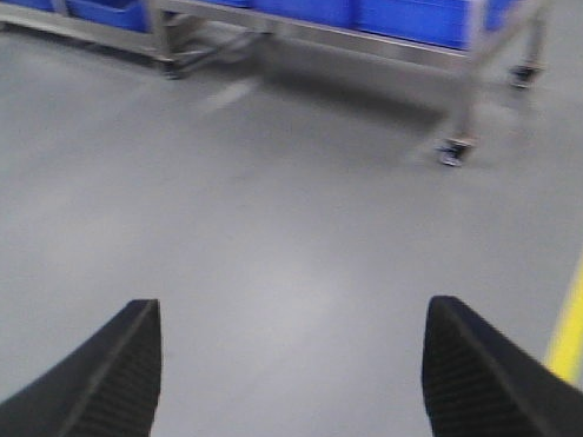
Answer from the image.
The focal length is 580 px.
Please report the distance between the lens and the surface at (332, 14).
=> 81.7 inches, roughly.
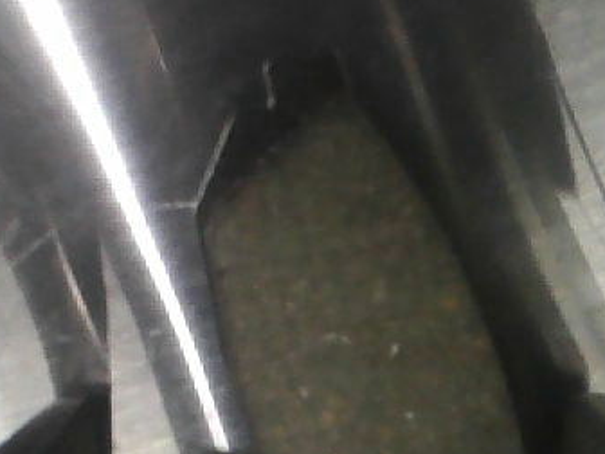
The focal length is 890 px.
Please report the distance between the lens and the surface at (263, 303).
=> 4.7 inches, roughly.
